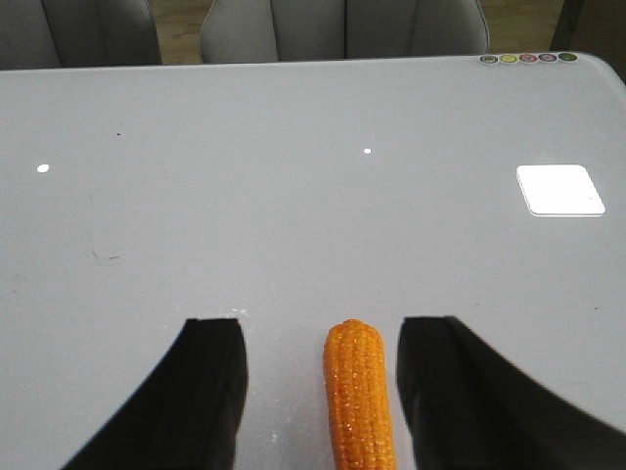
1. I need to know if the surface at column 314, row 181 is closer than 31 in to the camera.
Yep
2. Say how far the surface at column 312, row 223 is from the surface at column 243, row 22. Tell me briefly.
approx 19.5 in
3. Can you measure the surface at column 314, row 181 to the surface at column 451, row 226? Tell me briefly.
approx 6.3 in
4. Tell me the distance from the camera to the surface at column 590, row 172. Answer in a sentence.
The depth is 21.2 in.
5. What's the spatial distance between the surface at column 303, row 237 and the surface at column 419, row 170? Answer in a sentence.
It's about 6.5 in.
